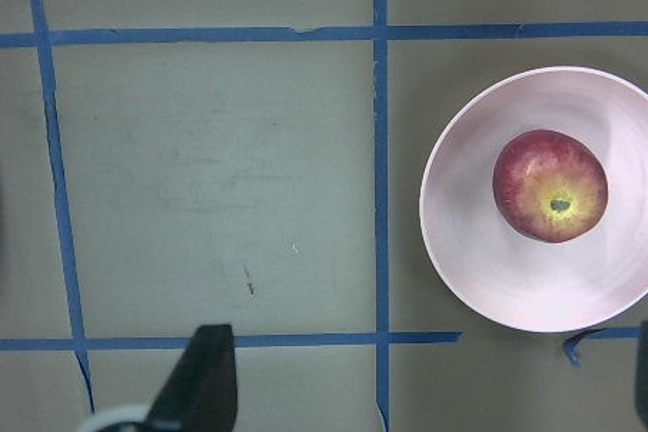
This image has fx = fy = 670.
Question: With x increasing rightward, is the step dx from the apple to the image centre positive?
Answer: no

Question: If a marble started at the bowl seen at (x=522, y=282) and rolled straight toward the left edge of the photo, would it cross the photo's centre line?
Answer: yes

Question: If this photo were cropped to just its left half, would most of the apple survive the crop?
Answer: no

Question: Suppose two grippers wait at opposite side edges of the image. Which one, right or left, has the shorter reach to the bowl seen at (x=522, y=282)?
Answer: right

